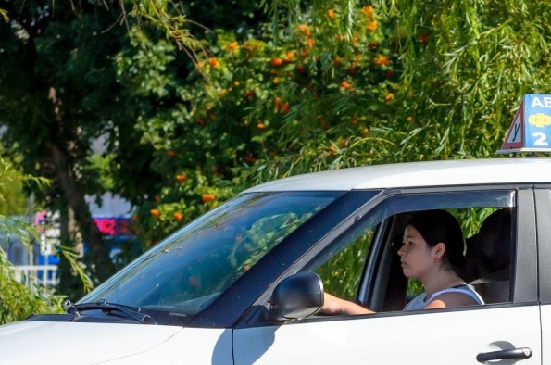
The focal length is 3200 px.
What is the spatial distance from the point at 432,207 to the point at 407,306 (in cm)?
47

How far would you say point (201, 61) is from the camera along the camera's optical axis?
2859cm

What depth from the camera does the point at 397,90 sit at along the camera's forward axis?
23.0 meters

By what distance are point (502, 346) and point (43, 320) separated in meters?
1.82

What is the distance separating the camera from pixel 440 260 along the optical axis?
13159 millimetres

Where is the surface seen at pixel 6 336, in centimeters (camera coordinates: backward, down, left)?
(-1203, 58, 101)

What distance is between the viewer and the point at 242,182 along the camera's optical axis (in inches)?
1196

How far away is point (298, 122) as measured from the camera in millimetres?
25019

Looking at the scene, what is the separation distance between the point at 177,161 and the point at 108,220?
20.9 m

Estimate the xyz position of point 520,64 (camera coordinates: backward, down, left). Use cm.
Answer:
(-2056, -76, -158)

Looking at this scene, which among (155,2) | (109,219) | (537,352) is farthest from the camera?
(109,219)

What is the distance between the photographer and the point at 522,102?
15448 millimetres

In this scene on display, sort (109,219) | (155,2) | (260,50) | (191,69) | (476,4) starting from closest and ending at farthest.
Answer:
(476,4)
(155,2)
(260,50)
(191,69)
(109,219)

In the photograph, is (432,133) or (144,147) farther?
(144,147)

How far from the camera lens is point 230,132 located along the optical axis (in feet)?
130

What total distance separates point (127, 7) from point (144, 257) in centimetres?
3249

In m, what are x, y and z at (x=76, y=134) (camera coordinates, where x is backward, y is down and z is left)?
(-54.19, -0.80, 3.36)

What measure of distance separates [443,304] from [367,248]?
1793mm

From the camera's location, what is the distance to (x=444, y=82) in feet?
69.8

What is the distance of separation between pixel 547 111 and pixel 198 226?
2.65m

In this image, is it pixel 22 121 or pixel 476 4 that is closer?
pixel 476 4

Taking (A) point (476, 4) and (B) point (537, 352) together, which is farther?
(A) point (476, 4)

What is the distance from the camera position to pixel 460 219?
13691mm
